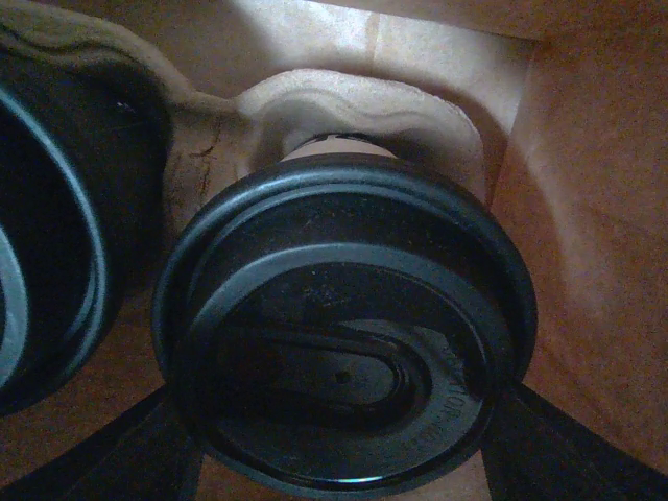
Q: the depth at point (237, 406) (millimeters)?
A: 76 mm.
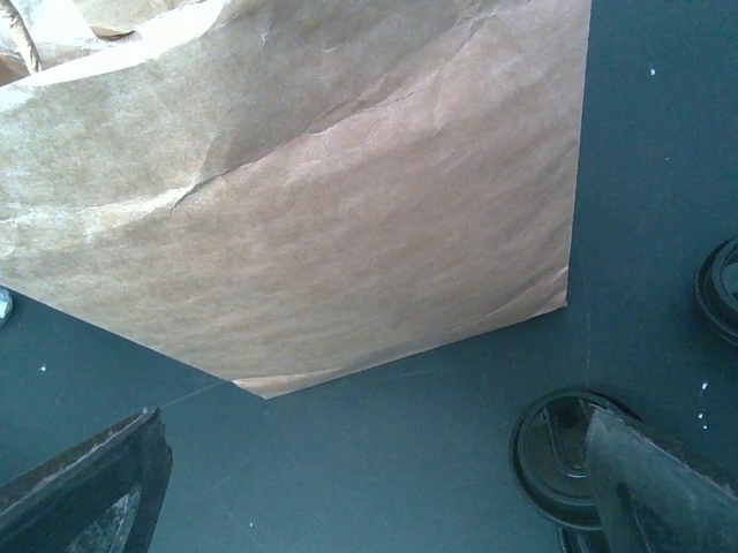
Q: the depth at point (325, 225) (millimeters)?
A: 180 mm.
